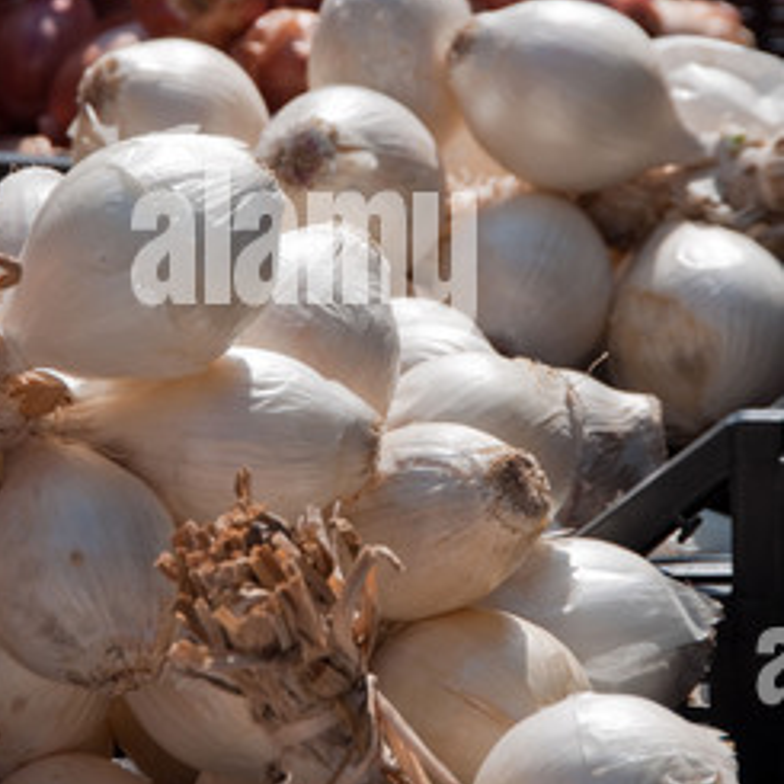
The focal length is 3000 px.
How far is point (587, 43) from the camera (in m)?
1.017
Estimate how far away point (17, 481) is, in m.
0.732
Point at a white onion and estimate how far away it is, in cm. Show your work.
Location: (235, 433)
Opposite edges: (62, 424), (376, 443)
Apparent size = sqrt((376 - 62)^2 + (443 - 424)^2) = 315 px
Actual size: about 7.8 cm
Depth = focal length * actual size / apparent size = 3000 * 7.8 / 315 = 74.3 cm
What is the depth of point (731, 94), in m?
1.102
